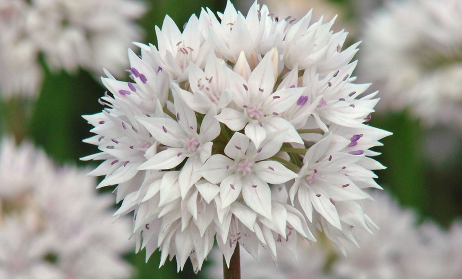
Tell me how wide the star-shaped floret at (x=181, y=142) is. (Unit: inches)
Roughly 0.6 inches
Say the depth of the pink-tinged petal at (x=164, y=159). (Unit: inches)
Roughly 6.2 inches
